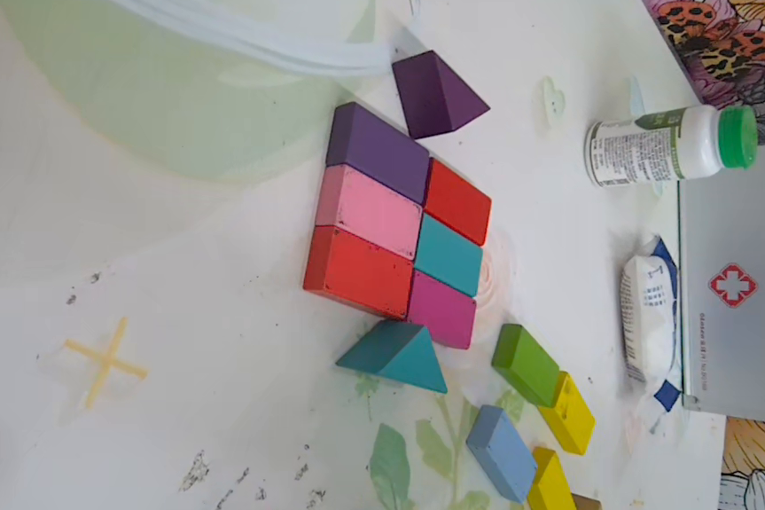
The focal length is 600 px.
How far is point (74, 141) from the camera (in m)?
0.215
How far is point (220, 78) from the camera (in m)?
0.256
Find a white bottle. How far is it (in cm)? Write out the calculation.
Position in the image: (693, 142)
Edges: (666, 111), (676, 179)
Span in the image = √((676 − 666)² + (179 − 111)²) = 69 px
Real span ≈ 4.8 cm
Depth = focal length × real span / span in the image = 600 × 4.8 / 69 = 41.7 cm
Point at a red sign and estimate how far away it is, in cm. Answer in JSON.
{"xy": [735, 286], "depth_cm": 59.5}
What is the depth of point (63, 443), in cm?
21.1
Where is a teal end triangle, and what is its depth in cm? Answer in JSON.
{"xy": [392, 353], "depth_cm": 29.0}
